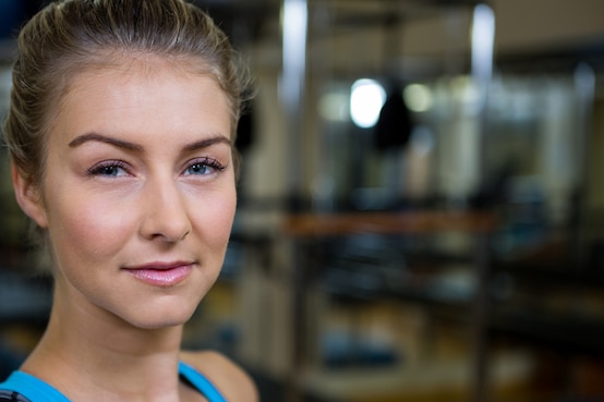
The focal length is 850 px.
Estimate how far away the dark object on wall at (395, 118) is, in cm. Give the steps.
Endpoints: (400, 88), (378, 150)
Real span ≈ 23.7 cm
Span in the image = √((400 - 378)² + (150 - 88)²) = 66 px
Distance from the camera = focal length × real span / span in the image = 850 × 23.7 / 66 = 305.2 cm
